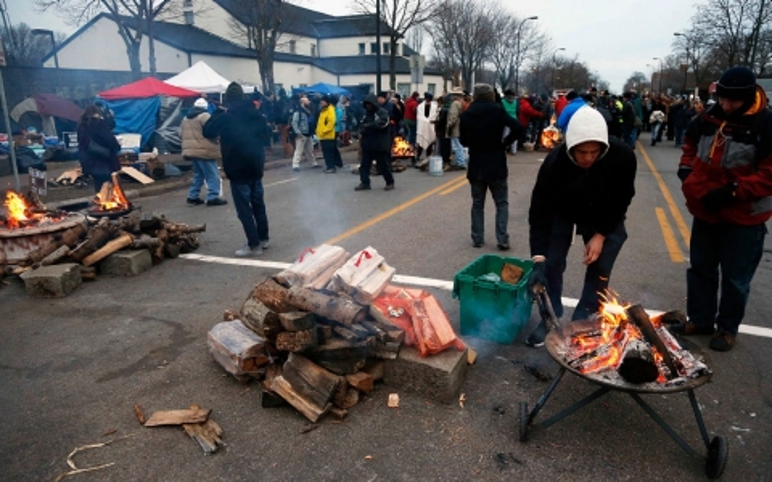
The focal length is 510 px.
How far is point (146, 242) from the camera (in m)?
6.387
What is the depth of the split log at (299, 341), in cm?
339.1
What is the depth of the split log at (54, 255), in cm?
588.3
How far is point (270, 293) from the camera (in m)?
3.769
